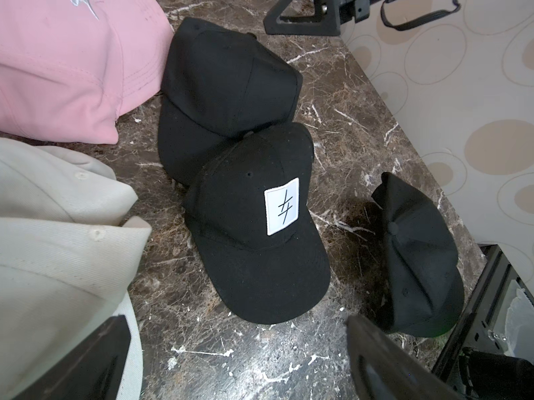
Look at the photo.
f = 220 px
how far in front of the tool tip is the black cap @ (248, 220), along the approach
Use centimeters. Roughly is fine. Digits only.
13

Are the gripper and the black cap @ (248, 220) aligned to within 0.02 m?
no

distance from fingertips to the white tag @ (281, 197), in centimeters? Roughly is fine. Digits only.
16

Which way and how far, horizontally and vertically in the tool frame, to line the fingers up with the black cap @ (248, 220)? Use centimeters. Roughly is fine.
right: 1 / down: 3

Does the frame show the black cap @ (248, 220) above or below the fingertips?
above

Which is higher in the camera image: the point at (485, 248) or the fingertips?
the point at (485, 248)

